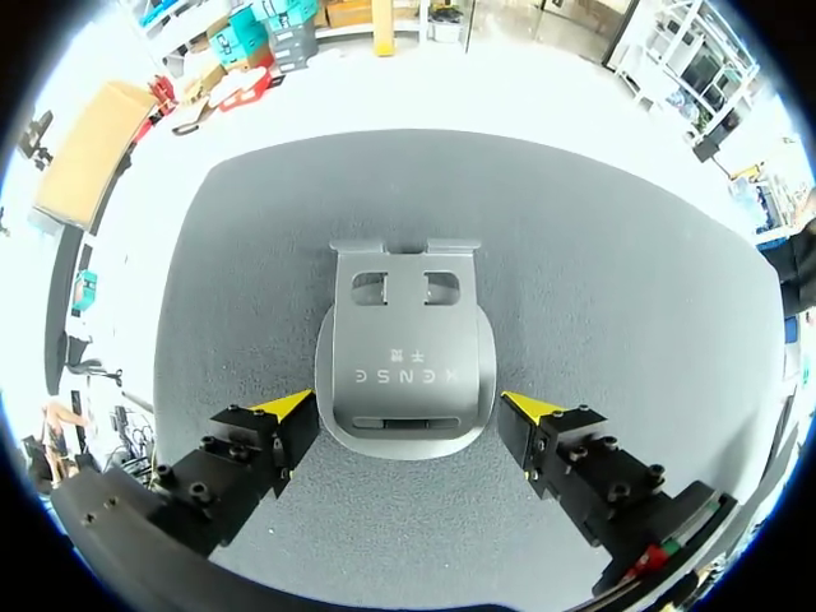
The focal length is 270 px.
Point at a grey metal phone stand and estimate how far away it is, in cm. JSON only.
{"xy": [406, 364], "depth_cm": 10.1}
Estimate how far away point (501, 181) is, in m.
0.140
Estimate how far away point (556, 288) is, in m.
0.126
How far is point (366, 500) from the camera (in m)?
0.103
